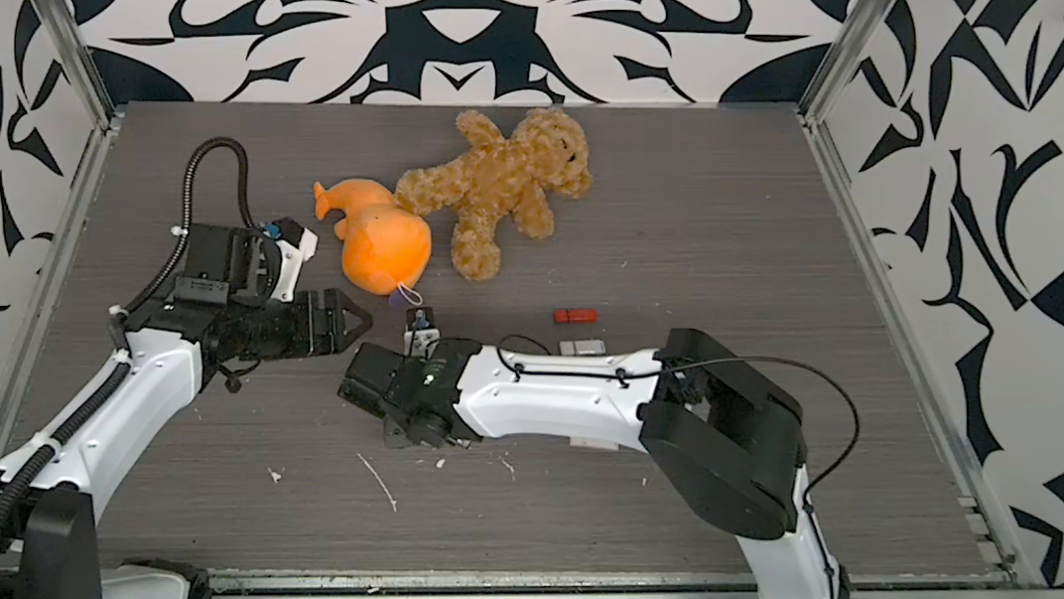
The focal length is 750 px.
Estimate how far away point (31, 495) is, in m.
0.44
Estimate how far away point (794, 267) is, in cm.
103.7
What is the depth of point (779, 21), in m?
1.15
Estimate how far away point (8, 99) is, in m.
1.01
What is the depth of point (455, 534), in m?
0.82
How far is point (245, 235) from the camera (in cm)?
71.4
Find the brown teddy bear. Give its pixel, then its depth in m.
(518, 171), 1.061 m
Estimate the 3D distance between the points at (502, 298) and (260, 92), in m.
0.54
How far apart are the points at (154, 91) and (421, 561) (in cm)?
83.0
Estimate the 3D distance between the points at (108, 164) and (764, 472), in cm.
103.0
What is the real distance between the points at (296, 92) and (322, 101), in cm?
4.5
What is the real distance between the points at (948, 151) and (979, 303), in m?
0.19
